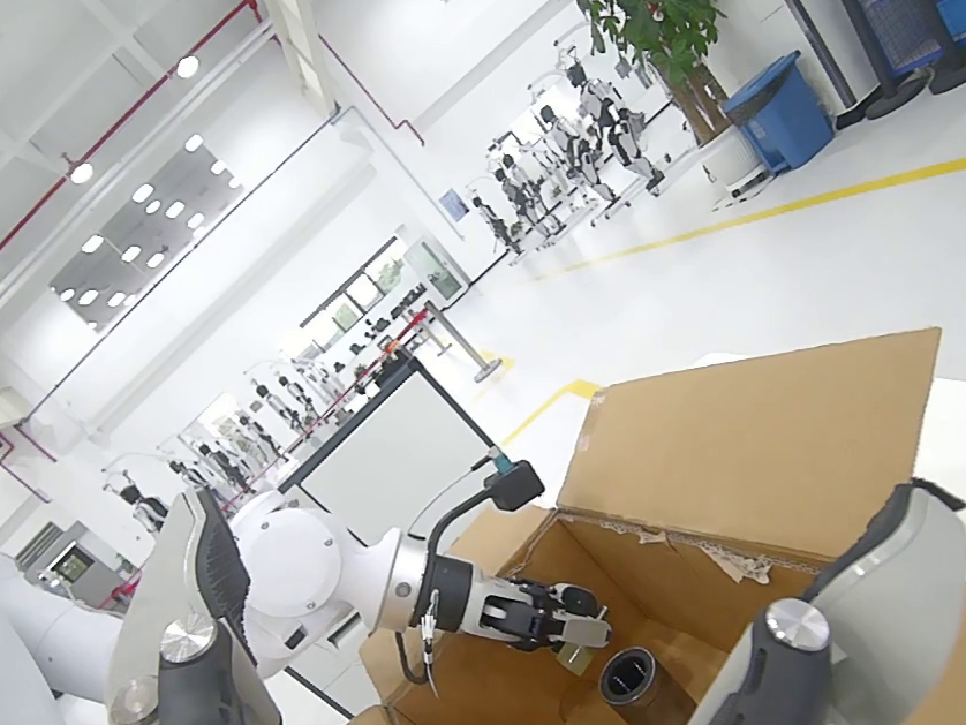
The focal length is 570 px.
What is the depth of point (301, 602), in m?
0.39
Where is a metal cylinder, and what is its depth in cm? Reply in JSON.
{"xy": [638, 685], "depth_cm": 43.9}
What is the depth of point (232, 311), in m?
6.01
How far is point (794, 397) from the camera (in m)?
0.34
